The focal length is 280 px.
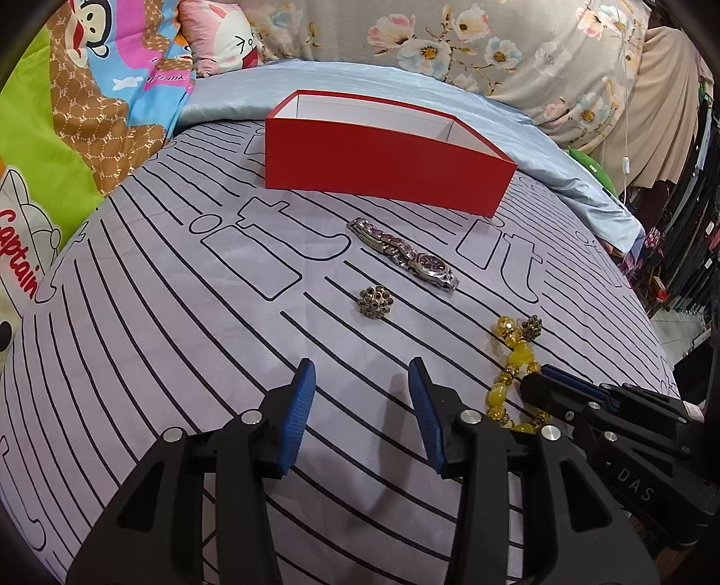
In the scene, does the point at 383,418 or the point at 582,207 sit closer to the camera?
the point at 383,418

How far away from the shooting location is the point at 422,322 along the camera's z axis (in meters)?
0.157

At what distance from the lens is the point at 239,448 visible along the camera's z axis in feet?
0.201

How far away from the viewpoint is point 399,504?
0.091 m

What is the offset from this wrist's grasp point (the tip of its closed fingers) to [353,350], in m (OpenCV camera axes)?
(-0.003, -0.005, 0.008)

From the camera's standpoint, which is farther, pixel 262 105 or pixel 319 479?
pixel 262 105

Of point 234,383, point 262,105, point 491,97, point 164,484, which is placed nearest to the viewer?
point 164,484

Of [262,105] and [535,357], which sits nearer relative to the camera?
[535,357]

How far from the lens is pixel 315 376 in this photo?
0.400ft

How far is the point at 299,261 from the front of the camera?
0.170 m

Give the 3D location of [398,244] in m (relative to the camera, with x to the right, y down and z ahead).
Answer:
(0.026, -0.033, 0.187)

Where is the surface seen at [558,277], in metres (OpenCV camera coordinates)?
(0.190, -0.014, 0.216)

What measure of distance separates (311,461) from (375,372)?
54 millimetres

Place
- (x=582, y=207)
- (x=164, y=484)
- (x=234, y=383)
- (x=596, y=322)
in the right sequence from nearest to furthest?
(x=164, y=484) < (x=234, y=383) < (x=596, y=322) < (x=582, y=207)

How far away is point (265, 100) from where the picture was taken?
33.0cm

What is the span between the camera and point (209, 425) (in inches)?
3.88

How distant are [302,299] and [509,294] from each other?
0.487 feet

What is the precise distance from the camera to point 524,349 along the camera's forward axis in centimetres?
14.3

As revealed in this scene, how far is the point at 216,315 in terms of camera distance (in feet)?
0.440

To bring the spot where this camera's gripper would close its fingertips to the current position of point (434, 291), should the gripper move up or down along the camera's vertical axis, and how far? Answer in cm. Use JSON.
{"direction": "up", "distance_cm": 3.5}

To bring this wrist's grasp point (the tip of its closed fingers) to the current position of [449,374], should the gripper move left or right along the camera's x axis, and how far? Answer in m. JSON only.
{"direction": "right", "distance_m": 0.048}

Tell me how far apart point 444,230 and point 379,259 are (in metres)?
0.075

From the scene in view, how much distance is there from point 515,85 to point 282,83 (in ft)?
3.390

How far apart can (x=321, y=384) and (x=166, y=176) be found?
0.259 m

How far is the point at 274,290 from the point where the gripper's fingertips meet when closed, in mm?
64

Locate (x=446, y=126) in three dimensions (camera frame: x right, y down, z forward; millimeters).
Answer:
(125, -241, 337)

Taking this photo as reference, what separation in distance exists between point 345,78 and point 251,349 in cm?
81.1
